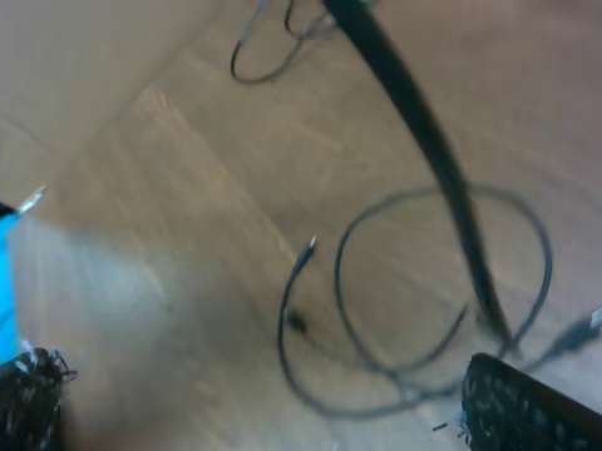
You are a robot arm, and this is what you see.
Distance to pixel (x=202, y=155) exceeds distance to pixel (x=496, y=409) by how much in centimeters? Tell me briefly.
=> The front-to-back separation from pixel (x=496, y=409) back to pixel (x=202, y=155) is 50.3 centimeters.
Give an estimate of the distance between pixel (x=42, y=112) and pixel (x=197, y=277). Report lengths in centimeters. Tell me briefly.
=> Straight-line distance, pixel (x=42, y=112) to pixel (x=197, y=277): 48.7 centimeters.
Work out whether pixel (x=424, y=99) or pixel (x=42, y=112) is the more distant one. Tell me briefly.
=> Between pixel (x=424, y=99) and pixel (x=42, y=112), the more distant from the lens is pixel (x=42, y=112).
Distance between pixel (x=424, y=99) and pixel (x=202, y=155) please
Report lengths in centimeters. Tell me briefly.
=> The distance from pixel (x=424, y=99) to pixel (x=202, y=155) is 31.0 centimeters.
